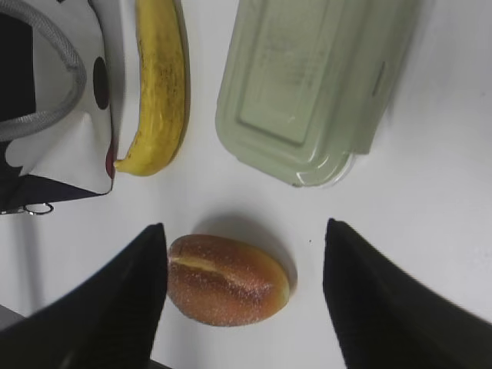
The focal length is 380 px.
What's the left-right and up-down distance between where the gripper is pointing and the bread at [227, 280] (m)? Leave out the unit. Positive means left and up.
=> (0.010, -0.114)
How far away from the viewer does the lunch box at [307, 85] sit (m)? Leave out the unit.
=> 0.215
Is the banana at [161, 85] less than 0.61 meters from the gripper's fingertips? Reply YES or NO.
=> YES
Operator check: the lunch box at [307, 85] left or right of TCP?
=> right
